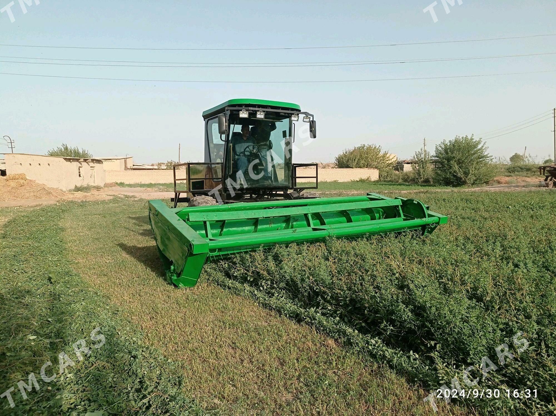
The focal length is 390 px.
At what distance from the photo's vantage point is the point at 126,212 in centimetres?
1276

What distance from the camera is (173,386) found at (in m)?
2.60

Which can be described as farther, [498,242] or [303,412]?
[498,242]

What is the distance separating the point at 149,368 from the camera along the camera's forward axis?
108 inches

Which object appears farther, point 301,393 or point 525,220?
point 525,220

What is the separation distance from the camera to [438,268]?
382 centimetres

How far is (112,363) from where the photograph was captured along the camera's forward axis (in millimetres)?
2740

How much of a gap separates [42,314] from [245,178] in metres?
4.09

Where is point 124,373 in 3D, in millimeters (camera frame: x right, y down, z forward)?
(-1024, 1105, 2607)

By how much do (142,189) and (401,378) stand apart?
29.7 meters

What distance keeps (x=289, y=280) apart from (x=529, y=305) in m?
2.20

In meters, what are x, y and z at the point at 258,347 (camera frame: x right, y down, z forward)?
(-0.15, 1.13, 3.17)

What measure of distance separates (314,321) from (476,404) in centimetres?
150

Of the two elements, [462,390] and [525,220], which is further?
[525,220]

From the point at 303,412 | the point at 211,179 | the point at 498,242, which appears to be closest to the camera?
the point at 303,412

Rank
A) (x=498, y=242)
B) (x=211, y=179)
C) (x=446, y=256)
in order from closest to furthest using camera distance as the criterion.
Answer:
(x=446, y=256) < (x=498, y=242) < (x=211, y=179)

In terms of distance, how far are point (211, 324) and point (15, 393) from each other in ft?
5.21

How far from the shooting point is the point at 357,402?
2467 millimetres

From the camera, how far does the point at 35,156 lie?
23484mm

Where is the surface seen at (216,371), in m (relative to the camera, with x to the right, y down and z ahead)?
(-0.45, 1.19, 2.84)

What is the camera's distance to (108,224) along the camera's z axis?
9.79 meters

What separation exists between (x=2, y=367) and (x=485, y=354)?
10.4ft

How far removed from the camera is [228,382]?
2.71m
